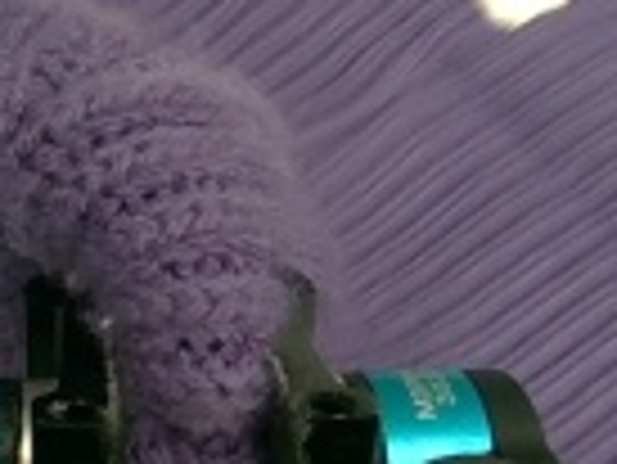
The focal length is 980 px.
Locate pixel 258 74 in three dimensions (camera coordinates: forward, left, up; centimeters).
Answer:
(20.6, 1.1, 3.2)

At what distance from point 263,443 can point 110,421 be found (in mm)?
14

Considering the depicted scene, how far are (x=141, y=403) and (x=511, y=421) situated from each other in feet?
0.10

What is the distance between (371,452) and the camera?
3.23 inches

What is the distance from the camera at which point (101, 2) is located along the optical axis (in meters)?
0.20

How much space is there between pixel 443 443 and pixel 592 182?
0.442ft

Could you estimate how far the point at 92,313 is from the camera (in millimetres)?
90

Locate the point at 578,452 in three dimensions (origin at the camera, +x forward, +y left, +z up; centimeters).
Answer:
(18.0, -4.4, -3.8)

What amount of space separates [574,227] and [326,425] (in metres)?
0.13

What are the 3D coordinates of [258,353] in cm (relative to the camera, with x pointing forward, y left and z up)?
(8.8, 0.5, -1.1)

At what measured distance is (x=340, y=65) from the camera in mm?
212

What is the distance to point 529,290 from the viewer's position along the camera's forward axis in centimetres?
19.5

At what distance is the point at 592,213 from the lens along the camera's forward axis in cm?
20.7

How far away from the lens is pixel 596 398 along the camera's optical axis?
0.614 feet

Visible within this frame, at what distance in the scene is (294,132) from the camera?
200mm

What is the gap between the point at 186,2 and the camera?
21.1 cm
